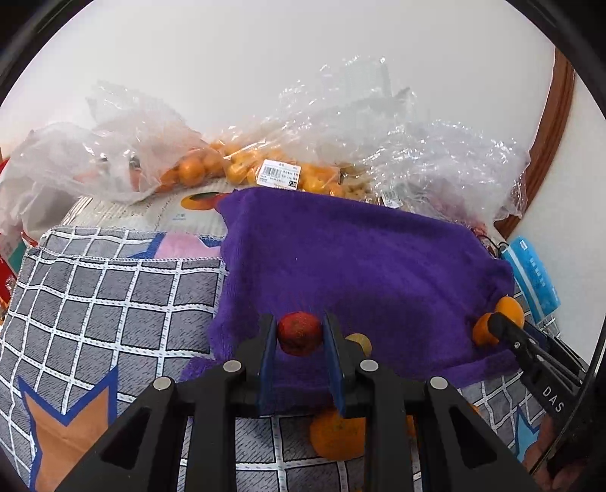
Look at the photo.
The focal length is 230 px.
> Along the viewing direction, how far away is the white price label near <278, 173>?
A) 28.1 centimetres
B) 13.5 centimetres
A) 28.1 centimetres
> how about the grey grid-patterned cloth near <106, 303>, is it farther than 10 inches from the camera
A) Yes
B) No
B) No
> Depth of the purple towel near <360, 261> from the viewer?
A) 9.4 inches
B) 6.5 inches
A) 9.4 inches
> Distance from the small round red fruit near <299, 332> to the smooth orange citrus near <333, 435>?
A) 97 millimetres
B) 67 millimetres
B) 67 millimetres
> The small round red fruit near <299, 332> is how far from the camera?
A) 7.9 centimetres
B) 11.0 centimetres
B) 11.0 centimetres
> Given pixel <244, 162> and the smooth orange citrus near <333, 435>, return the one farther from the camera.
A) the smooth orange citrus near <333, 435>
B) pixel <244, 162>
B) pixel <244, 162>
